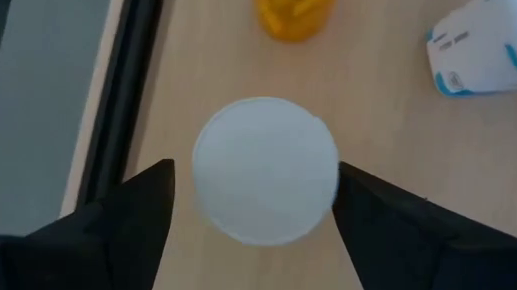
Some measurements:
Operator: Working rightmost-first in the camera view, which should be grasped before the other, the white bottle at [487, 41] or the white cap at [264, 153]?
Robot: The white bottle
Operator: Dragging the mouse pointer from the white bottle at [487, 41] to the white cap at [264, 153] in this image, which way would it move, left or right?
Robot: Left
Operator: If a scanner read this picture from top to bottom, which of the white bottle at [487, 41] or the white cap at [264, 153] would get scanned first?
Robot: The white bottle
